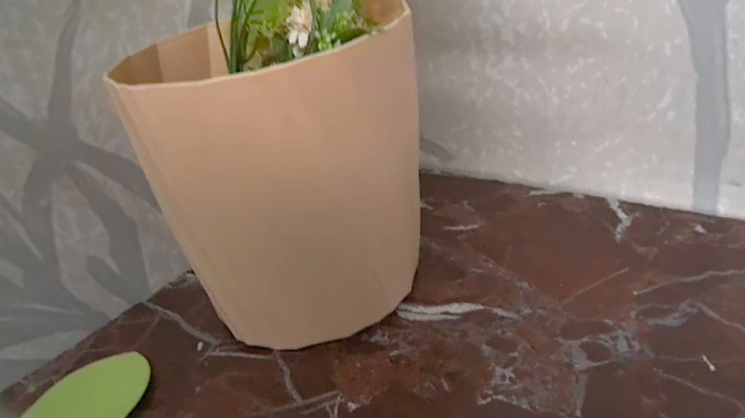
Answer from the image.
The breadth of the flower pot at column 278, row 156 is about 16.0 cm.
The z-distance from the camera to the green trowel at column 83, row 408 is 41.8 cm.
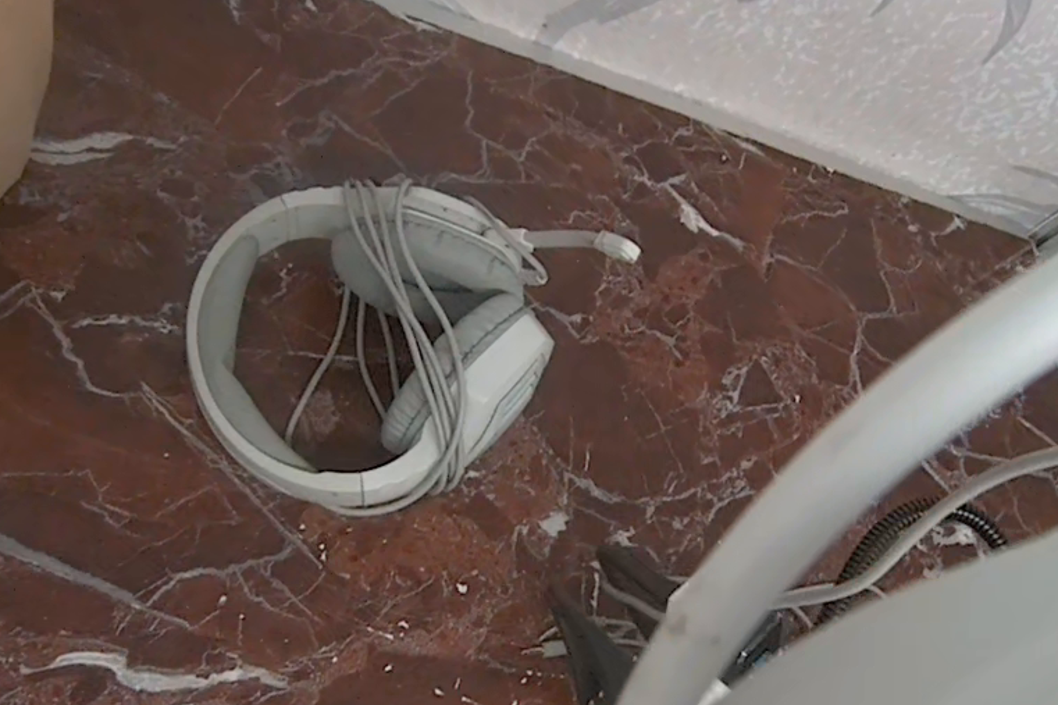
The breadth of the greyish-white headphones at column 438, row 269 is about 19.7 cm.
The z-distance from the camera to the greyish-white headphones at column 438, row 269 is 54.9 cm.
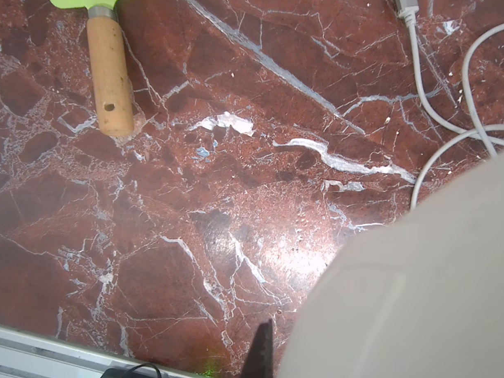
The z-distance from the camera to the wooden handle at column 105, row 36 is 20.3 cm.
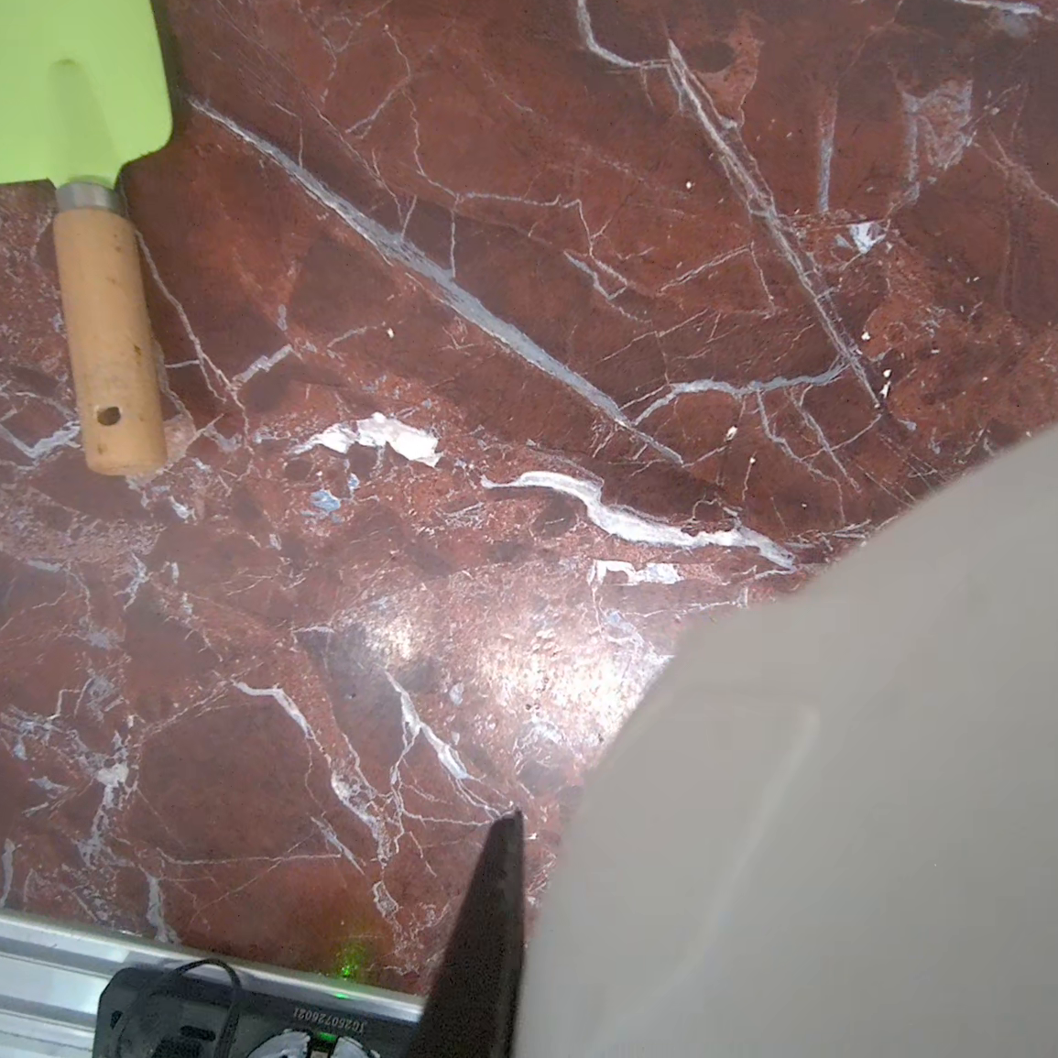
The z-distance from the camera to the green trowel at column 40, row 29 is 20.1 cm.
